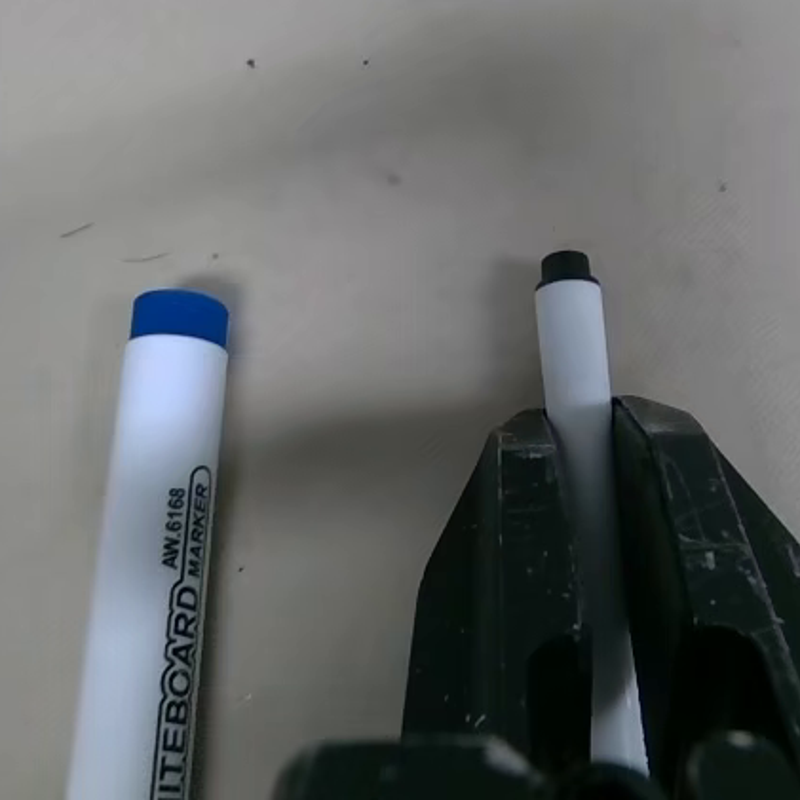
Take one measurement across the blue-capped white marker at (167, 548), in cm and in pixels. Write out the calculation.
True span ~ 1.4 cm
Edges: (99, 542), (210, 552)
Span in pixels = sqrt((210 - 99)**2 + (552 - 542)**2) = 111 px
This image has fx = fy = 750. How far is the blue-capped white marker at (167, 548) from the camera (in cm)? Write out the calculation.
Depth = focal length * true span / span in pixels = 750 * 1.4 / 111 = 9.5 cm
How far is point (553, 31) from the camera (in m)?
0.132
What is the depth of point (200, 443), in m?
0.105
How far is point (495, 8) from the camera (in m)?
0.134
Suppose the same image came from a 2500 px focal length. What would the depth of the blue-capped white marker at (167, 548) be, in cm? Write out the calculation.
Depth = focal length * true span / span in pixels = 2500 * 1.4 / 111 = 31.5 cm
